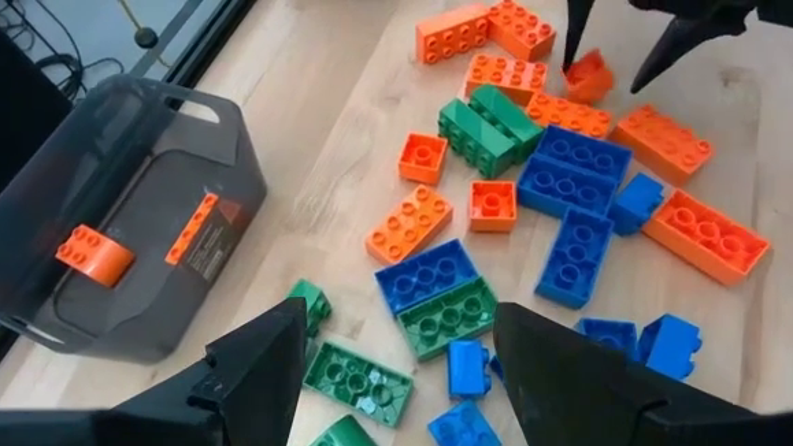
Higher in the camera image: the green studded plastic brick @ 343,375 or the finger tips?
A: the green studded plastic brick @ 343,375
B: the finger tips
B
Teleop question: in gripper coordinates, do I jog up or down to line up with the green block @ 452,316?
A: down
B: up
A
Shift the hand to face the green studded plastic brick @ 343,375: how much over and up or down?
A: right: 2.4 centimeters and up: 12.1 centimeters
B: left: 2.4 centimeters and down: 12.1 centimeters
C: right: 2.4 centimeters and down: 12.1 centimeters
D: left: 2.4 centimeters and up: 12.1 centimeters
B
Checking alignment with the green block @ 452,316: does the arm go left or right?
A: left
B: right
B
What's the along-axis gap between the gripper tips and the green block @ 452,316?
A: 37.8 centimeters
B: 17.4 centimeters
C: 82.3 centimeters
B
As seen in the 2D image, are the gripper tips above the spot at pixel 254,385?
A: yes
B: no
A
